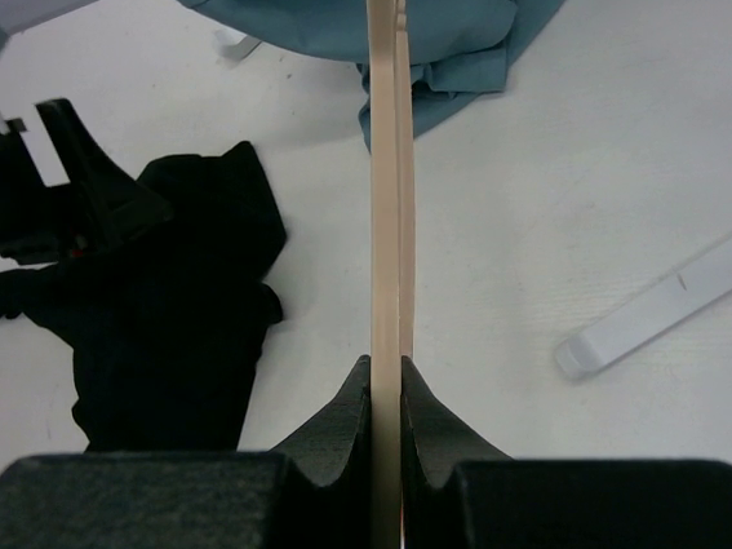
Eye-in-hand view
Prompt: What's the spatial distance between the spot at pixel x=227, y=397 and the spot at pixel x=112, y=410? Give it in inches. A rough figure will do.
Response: approximately 4 inches

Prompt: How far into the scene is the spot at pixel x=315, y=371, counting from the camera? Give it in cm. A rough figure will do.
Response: approximately 46 centimeters

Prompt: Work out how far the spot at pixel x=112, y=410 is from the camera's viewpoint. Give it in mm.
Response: approximately 462 millimeters

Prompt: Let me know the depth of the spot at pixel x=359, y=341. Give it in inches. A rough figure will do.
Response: approximately 18 inches

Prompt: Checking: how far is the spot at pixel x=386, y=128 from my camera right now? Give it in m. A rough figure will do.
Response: approximately 0.13 meters

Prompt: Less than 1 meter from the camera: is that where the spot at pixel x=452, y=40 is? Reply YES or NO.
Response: YES

